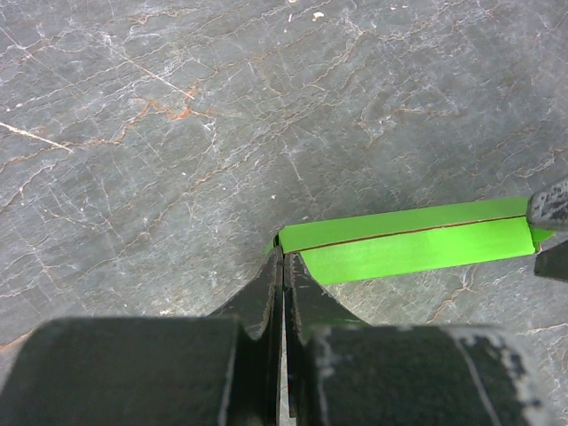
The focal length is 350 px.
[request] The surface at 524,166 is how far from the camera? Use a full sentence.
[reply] The surface at 524,166 lies at roughly 266 mm from the camera.
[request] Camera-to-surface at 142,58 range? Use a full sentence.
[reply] Seen from the camera, the surface at 142,58 lies at a depth of 251 mm.
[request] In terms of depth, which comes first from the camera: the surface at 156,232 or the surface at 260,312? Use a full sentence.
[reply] When the surface at 156,232 and the surface at 260,312 are compared by distance to the camera, the closer is the surface at 260,312.
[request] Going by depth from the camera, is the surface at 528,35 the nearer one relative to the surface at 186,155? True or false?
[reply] false
